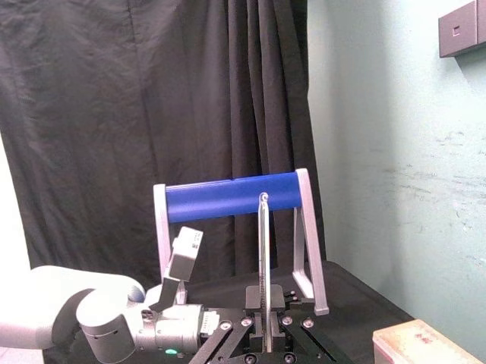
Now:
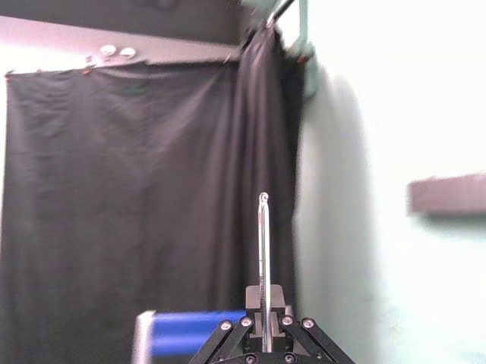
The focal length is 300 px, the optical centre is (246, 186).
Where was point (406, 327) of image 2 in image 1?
[431, 187]
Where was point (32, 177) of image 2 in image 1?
[23, 94]
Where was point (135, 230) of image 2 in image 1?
[141, 135]
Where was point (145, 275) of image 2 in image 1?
[159, 180]
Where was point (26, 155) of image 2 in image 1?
[11, 71]
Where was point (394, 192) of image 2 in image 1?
[420, 41]
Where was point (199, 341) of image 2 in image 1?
[216, 206]
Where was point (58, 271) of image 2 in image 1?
[74, 186]
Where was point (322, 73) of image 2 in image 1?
out of view
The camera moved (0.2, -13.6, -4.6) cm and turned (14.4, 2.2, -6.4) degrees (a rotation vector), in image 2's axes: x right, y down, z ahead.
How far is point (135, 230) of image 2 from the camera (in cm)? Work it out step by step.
Same point in image 1: (141, 135)
Lens distortion: small
Without the rotation = (141, 135) rotated by (-14.4, -2.2, 6.4) degrees = (132, 199)
Disparity in y = 199 − 230 = -31 px
Pixels from centre = 199 − 186 = 13 px
Depth = (focal length × move down − pixels from centre × move ahead) / disparity = (300 × (-13.6) − 13 × (-4.6)) / (-31) = (-4080 − (-59.8)) / (-31) = -4020.2 / (-31) = 129.7 cm
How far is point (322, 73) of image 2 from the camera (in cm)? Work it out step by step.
Same point in image 1: out of view, so can't triangulate
Estimated depth ≈ 130.4 cm
